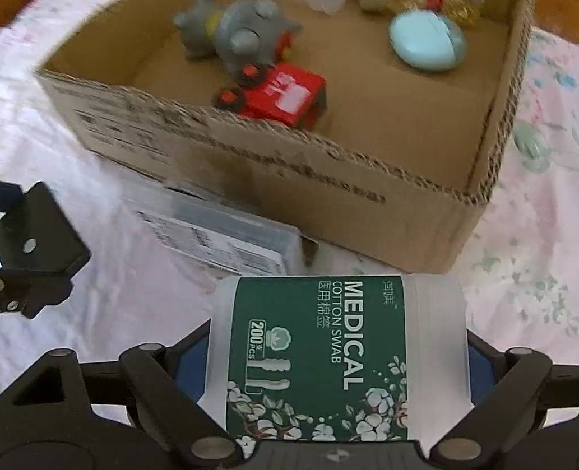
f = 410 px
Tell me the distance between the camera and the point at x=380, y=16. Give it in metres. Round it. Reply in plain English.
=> The camera is separated from the point at x=380, y=16 by 0.29 meters.
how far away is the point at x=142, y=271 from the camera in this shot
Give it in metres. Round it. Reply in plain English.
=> The distance from the camera to the point at x=142, y=271 comes out to 0.22 meters.
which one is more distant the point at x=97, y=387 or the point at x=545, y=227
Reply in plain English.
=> Given the point at x=97, y=387 and the point at x=545, y=227, the farther one from the lens is the point at x=545, y=227.
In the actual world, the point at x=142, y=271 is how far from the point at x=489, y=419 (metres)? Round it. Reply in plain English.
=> From the point at x=142, y=271 to the point at x=489, y=419 it is 0.20 meters.
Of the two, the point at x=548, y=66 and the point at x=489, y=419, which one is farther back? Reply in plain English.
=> For the point at x=548, y=66 versus the point at x=489, y=419, the deeper object is the point at x=548, y=66.
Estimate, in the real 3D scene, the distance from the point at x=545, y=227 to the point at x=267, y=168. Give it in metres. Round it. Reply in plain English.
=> The direct distance between the point at x=545, y=227 and the point at x=267, y=168 works out to 0.16 meters.
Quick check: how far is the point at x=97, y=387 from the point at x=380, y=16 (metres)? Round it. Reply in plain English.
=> A string stretched from the point at x=97, y=387 to the point at x=380, y=16 would measure 0.31 meters.
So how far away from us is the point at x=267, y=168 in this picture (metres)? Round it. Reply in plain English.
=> Looking through the camera, the point at x=267, y=168 is about 0.18 meters away.
